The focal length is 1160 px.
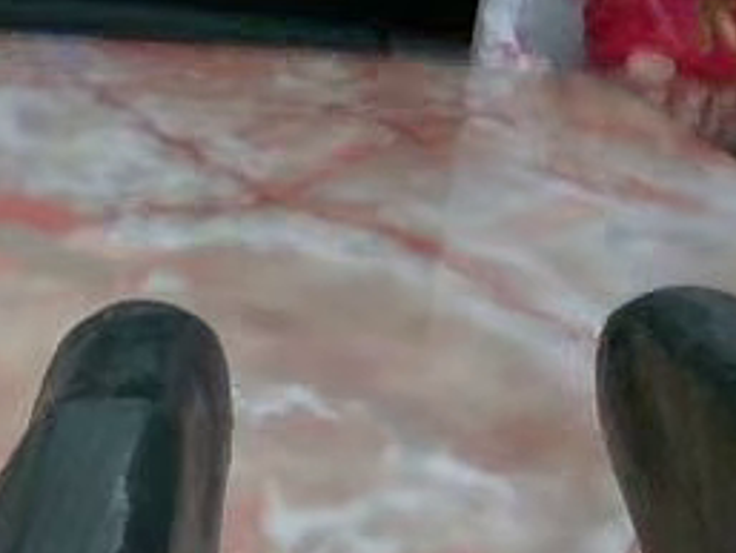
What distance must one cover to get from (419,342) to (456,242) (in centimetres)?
11.5

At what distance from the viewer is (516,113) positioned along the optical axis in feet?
2.585

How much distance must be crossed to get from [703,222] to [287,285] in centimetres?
25.1

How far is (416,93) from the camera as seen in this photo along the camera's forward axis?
80.7 centimetres

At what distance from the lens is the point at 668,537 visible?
90 millimetres

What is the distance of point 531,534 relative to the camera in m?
0.319

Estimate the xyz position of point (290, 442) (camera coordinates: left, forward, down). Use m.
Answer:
(0.024, 0.349, 0.051)

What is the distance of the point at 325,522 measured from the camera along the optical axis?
0.311 metres

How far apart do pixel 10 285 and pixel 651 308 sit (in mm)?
369

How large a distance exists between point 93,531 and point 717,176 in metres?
0.674

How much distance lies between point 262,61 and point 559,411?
51.1cm

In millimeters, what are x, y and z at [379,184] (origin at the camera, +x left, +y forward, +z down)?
(-4, 603, -46)

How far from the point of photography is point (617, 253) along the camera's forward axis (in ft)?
1.796

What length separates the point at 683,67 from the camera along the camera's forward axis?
4.734ft

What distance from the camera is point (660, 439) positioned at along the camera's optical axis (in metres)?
0.091

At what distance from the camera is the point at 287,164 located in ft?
2.025

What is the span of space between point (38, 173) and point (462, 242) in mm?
207

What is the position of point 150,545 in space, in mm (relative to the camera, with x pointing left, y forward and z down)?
(12, 62, 15)
